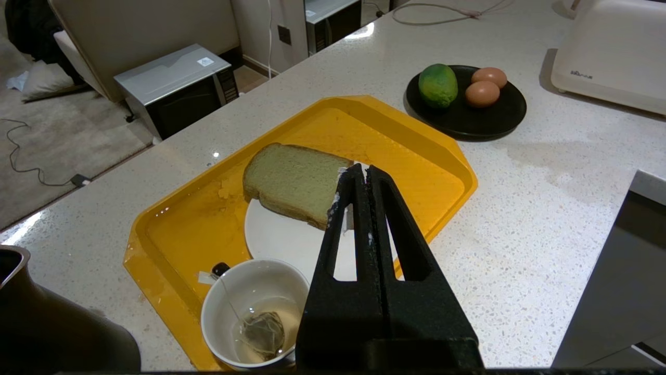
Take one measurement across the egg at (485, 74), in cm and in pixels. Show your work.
Actual size ≈ 5.7 cm
Opposite edges: (474, 72), (506, 80)
Size in pixels = √((506 − 474)² + (80 − 72)²) = 33 px
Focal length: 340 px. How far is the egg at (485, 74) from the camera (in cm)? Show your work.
Depth = focal length × actual size ÷ size in pixels = 340 × 5.7 ÷ 33 = 58.7 cm
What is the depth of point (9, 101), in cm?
211.4
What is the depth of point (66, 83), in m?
2.11
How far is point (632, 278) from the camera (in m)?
0.63
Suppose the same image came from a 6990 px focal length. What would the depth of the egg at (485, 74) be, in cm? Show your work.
Depth = focal length × actual size ÷ size in pixels = 6990 × 5.7 ÷ 33 = 1207.4 cm
